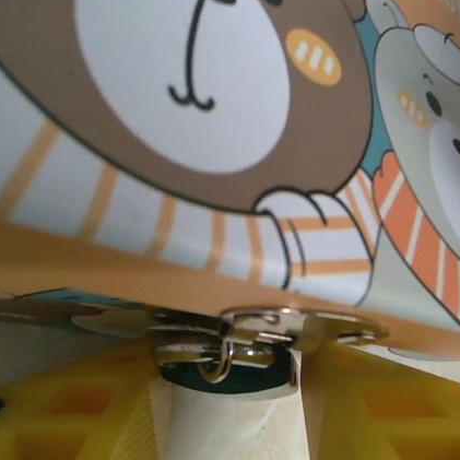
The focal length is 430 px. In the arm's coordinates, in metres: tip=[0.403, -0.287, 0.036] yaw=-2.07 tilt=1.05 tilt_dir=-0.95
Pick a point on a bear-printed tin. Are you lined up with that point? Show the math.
Bear-printed tin: at (165, 99)
Spot straight below the gripper: (237, 358)
Error right in the picture ≈ -0.044 m
Error up in the picture ≈ 0.020 m
Picture right, in the arm's axes = (cos(yaw), sin(yaw)) = (cos(-2.07), sin(-2.07)) = (-0.479, -0.878)
Picture up, in the arm's axes = (-sin(yaw), cos(yaw)) = (0.878, -0.479)
Move = error right × picture right + error up × picture up = -0.044 × (-0.479, -0.878) + 0.020 × (0.878, -0.479) = (0.039, 0.029) m
Goal = tip + move = (0.403, -0.287) + (0.039, 0.029) = (0.442, -0.258) m
Length of the move = √(0.039² + 0.029²) = 0.049 m
Lined up (within 0.02 m)? 0.049 ≥ 0.02, so no
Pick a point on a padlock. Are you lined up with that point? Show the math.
Padlock: at (220, 360)
Spot straight below the gripper: (237, 358)
Error right in the picture ≈ -0.012 m
Error up in the picture ≈ -0.002 m
Picture right, in the arm's axes = (cos(yaw), sin(yaw)) = (cos(-2.07), sin(-2.07)) = (-0.479, -0.878)
Picture up, in the arm's axes = (-sin(yaw), cos(yaw)) = (0.878, -0.479)
Move = error right × picture right + error up × picture up = -0.012 × (-0.479, -0.878) + (-0.002) × (0.878, -0.479) = (0.004, 0.011) m
Goal = tip + move = (0.403, -0.287) + (0.004, 0.011) = (0.407, -0.276) m
Length of the move = √(0.004² + 0.011²) = 0.012 m
Lined up (within 0.02 m)? 0.012 < 0.02, so yes
